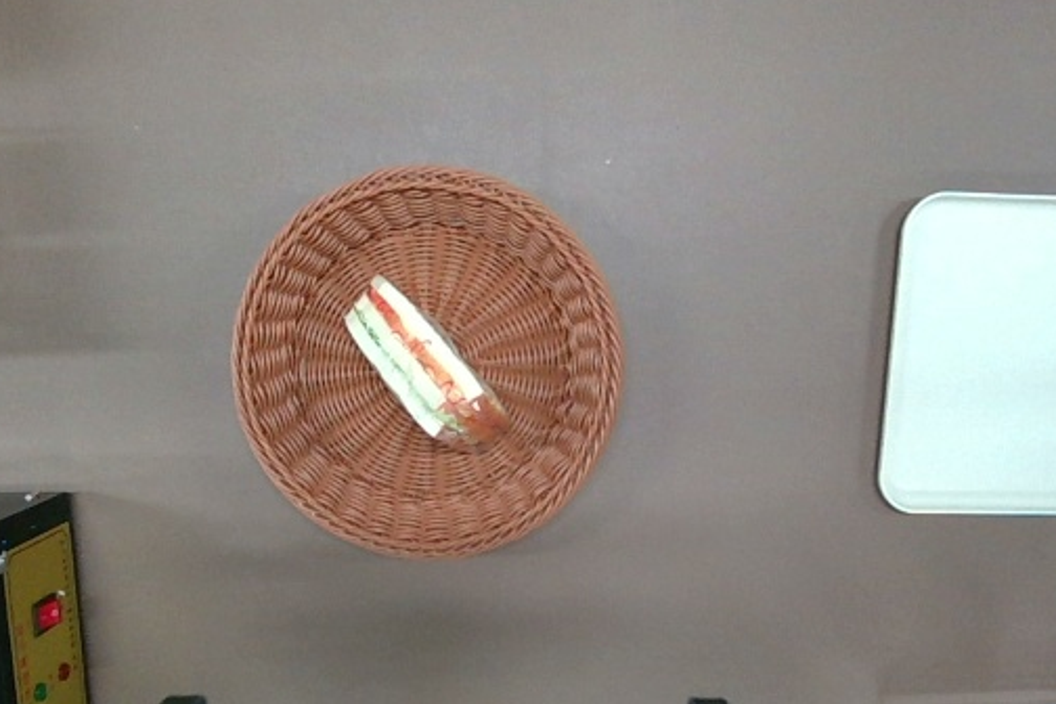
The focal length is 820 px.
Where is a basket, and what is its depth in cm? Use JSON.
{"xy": [531, 315], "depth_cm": 64.8}
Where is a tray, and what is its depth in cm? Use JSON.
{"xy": [1042, 357], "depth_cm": 68.0}
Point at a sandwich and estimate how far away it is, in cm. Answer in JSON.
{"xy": [422, 357], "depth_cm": 56.3}
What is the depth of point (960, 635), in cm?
72.1
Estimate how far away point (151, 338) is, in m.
0.65
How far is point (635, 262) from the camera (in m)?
0.66
